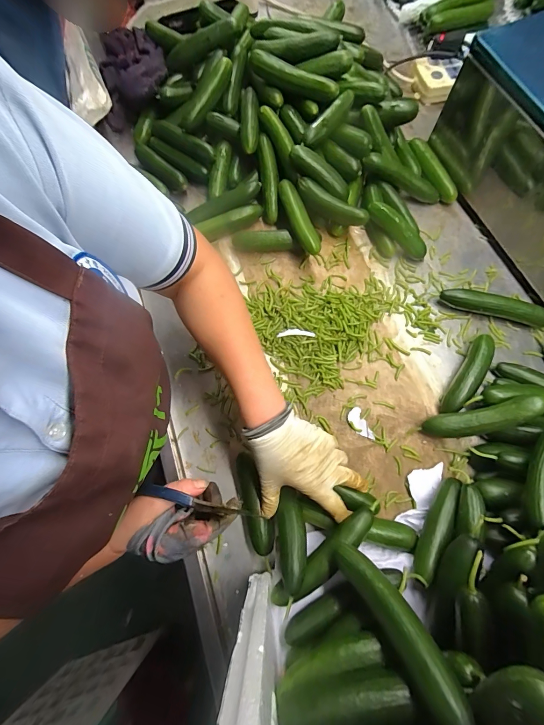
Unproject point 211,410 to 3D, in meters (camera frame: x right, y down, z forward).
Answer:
(-0.087, 0.069, 0.454)

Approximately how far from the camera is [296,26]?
0.508 m

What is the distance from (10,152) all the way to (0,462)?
174 millimetres

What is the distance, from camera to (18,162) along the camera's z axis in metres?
0.171

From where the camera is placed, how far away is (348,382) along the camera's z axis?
0.459 m

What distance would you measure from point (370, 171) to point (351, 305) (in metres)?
0.238

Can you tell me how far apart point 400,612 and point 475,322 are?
0.402 meters

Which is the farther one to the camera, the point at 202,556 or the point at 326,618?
the point at 202,556

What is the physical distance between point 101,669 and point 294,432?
3.448ft

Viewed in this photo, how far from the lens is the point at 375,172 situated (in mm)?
522

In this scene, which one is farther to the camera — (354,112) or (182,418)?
(354,112)

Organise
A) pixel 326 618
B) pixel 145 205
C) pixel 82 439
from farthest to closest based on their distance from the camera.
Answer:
pixel 326 618
pixel 145 205
pixel 82 439

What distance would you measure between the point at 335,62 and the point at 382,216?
0.253 metres

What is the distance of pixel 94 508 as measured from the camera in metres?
0.223

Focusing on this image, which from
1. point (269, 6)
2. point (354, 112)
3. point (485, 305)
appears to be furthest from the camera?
point (269, 6)

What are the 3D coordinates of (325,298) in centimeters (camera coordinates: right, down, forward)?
(8.4, -10.0, 49.1)

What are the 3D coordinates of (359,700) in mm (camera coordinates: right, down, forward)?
(68, 264, 245)

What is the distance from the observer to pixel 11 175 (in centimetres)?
17.1

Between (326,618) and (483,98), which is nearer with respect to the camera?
(326,618)

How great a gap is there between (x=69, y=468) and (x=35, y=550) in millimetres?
87

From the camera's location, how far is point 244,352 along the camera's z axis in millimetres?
350

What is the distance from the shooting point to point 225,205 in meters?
0.523

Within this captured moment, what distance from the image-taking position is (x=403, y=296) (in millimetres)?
496
